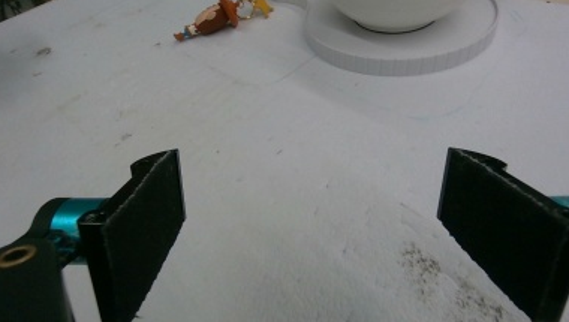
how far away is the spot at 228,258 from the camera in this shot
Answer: 17.2cm
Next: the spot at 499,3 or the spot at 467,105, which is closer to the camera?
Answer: the spot at 467,105
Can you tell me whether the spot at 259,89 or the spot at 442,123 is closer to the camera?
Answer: the spot at 442,123
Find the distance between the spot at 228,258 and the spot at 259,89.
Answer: 14.5cm
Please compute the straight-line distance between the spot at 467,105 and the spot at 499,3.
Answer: 15.6cm
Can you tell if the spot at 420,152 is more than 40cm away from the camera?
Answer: no
